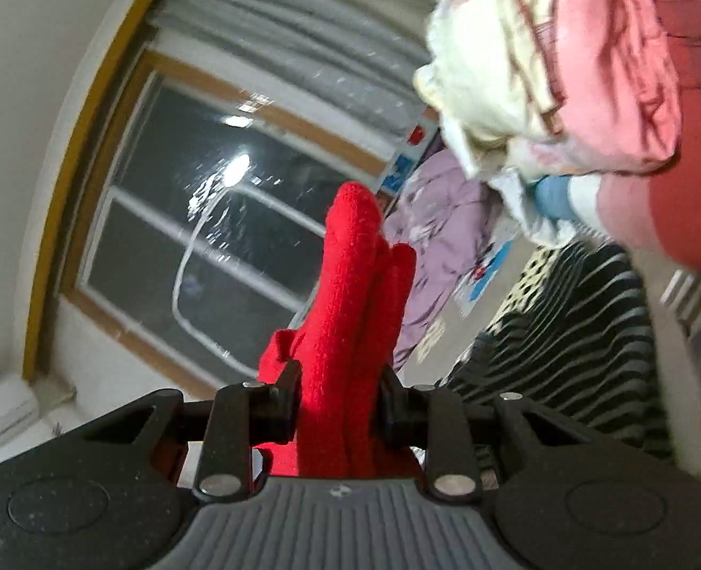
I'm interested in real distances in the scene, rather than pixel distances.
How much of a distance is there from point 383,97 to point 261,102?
536 millimetres

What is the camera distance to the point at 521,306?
0.67 metres

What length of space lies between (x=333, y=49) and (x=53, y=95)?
54.63 inches

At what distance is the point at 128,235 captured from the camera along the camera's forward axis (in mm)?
1881

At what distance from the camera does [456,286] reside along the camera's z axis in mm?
1211

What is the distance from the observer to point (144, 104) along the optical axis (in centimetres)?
170.8

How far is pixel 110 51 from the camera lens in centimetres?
143.8

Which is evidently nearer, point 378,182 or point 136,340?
point 378,182

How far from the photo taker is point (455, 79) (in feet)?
1.38

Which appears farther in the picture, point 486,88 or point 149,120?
point 149,120

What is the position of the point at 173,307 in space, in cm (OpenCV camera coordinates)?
(-90.2, 11.9, 190.6)

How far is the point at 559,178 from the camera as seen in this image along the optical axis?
510 mm

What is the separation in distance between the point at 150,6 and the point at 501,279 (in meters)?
2.07

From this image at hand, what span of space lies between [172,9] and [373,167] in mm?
1318

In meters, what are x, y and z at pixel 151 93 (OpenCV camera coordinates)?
(-1.009, -0.975, 1.688)

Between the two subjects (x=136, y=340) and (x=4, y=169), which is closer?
(x=4, y=169)

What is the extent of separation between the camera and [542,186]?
58.7 cm

